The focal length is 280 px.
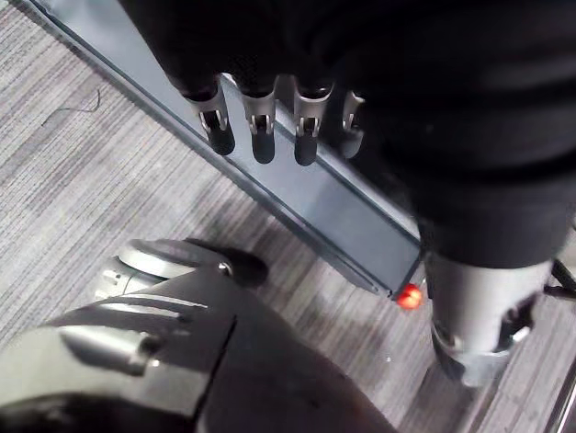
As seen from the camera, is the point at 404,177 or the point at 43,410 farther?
the point at 43,410

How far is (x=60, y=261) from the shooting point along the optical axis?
52.0 cm

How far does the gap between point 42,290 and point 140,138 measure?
0.329 m

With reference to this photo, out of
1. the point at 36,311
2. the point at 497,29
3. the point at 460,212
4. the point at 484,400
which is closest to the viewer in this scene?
the point at 497,29

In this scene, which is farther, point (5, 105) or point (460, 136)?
point (5, 105)

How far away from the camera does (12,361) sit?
0.125 meters

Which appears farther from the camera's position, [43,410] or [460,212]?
[43,410]

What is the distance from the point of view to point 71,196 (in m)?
0.532

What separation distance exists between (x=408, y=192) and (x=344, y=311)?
1.967ft

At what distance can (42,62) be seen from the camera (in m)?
0.538

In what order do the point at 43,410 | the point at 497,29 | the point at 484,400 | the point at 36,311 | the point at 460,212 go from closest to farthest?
1. the point at 497,29
2. the point at 460,212
3. the point at 43,410
4. the point at 36,311
5. the point at 484,400

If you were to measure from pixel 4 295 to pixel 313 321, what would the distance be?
1.884 ft

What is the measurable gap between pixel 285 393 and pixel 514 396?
882 mm

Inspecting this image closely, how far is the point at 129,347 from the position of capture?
0.130 metres

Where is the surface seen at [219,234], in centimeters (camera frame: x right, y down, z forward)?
(-14.3, 3.8, 58.6)

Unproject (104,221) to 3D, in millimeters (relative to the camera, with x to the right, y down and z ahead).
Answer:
(-348, 9, 542)

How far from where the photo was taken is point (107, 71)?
0.439 meters

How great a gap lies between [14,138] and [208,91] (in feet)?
2.024

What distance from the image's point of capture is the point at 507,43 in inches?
1.74

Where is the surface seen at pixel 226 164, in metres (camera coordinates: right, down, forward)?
(-0.101, -0.087, 0.467)

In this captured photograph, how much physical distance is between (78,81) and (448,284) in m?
0.702

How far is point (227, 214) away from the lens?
1.948 feet

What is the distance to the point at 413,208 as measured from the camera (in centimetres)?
8.0
